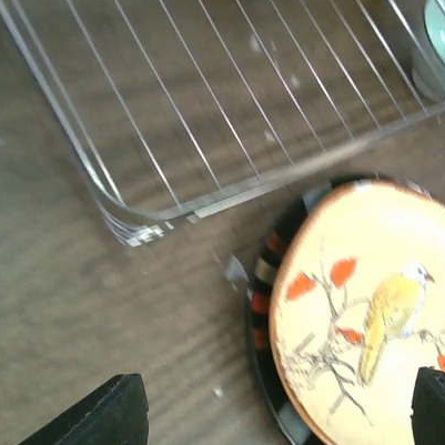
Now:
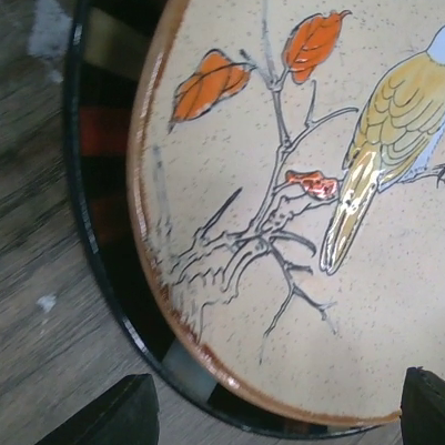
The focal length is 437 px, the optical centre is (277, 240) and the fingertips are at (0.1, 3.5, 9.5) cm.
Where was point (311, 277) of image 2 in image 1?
[353, 387]
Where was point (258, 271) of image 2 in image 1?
[324, 378]
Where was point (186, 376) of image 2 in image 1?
[290, 428]
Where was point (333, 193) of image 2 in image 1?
[361, 341]
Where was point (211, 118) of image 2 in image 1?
[301, 300]
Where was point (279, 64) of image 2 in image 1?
[328, 280]
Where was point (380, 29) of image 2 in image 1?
[375, 264]
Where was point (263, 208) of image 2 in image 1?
[325, 345]
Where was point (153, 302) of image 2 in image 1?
[276, 372]
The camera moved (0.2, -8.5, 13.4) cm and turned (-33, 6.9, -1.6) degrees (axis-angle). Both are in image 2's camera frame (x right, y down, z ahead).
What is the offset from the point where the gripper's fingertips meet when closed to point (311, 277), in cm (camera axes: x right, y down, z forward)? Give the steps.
Same point in image 1: (353, 387)
Lens distortion: small
Corrected for the turn = (353, 387) rotated by (33, -6.9, 1.6) degrees = (297, 129)
Disparity in y = 129 - 277 = -148 px
Pixels from centre = 129 - 240 = -111 px
Depth = (focal length * move down - pixels from centre * move ahead) / disparity = (437 * (-8.5) - (-111) * 13.4) / (-148) = (-3714.5 - (-1487.4)) / (-148) = -2227.1 / (-148) = 15.0 cm
Right of the camera = (x - centre x) * depth / focal length = (311 - 277) * 15.0 / 437 = 1.2 cm
Down from the camera = (y - centre y) * depth / focal length = (277 - 240) * 15.0 / 437 = 1.3 cm
From the fingertips = (right, down, depth) - fingertips = (1.2, 1.3, 15.0) - (0.1, 3.5, 9.5) = (1.1, -2.2, 5.5) cm
Between the fingers? no
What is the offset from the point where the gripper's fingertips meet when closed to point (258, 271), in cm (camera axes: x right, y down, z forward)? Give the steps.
Same point in image 1: (324, 378)
Lens distortion: small
Corrected for the turn = (324, 378) rotated by (33, -6.9, 1.6) degrees = (269, 119)
Disparity in y = 119 - 271 = -152 px
Pixels from centre = 119 - 240 = -121 px
Depth = (focal length * move down - pixels from centre * move ahead) / disparity = (437 * (-8.5) - (-121) * 13.4) / (-152) = (-3714.5 - (-1621.4)) / (-152) = -2093.1 / (-152) = 13.8 cm
Right of the camera = (x - centre x) * depth / focal length = (258 - 277) * 13.8 / 437 = -0.6 cm
Down from the camera = (y - centre y) * depth / focal length = (271 - 240) * 13.8 / 437 = 1.0 cm
From the fingertips = (right, down, depth) - fingertips = (-0.6, 1.0, 13.8) - (0.1, 3.5, 9.5) = (-0.7, -2.5, 4.3) cm
Between the fingers? no
